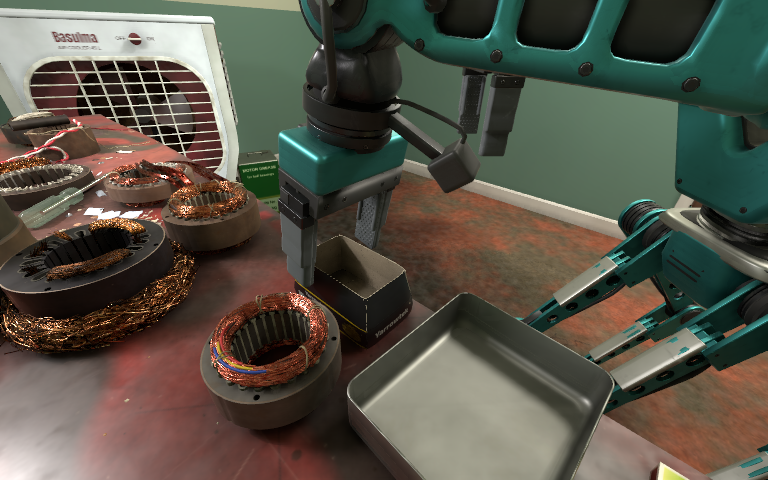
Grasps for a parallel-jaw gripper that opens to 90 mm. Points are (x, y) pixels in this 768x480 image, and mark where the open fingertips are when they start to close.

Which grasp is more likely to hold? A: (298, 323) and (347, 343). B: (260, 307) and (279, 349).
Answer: B

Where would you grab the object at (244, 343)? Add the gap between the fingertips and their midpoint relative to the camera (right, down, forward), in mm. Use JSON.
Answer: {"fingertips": [[294, 347], [347, 320]], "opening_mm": 49, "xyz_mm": [-52, 78, 268]}

